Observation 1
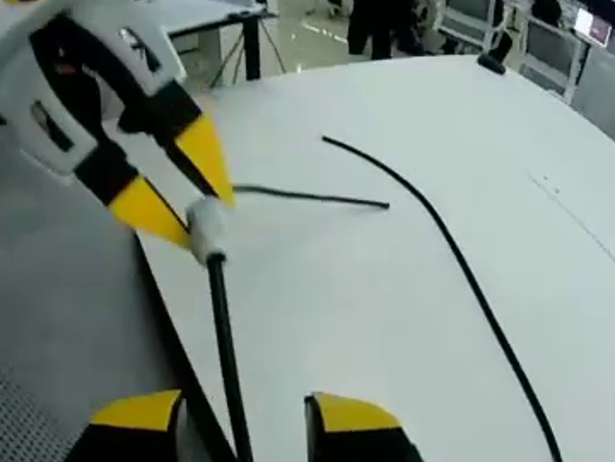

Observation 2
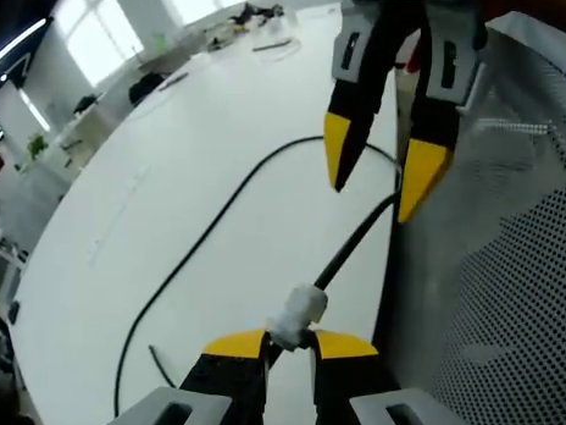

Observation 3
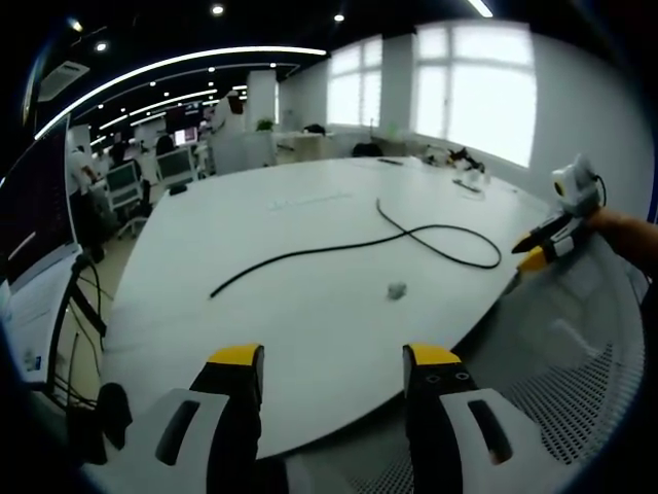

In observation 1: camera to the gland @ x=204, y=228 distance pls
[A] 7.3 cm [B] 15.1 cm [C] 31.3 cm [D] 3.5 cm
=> [B]
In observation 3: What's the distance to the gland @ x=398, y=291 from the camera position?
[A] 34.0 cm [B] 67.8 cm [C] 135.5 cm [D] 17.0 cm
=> [A]
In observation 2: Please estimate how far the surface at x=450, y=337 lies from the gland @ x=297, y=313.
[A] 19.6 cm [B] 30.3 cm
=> [A]
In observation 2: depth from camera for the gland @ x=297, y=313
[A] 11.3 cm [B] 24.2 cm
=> [A]
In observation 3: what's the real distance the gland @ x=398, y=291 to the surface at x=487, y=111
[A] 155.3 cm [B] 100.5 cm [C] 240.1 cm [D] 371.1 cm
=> [C]
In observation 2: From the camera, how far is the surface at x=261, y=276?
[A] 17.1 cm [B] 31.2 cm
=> [B]
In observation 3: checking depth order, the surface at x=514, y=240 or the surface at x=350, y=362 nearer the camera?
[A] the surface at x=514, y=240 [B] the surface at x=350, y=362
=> [B]
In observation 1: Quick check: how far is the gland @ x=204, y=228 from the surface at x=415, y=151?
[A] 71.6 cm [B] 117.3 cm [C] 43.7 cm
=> [C]
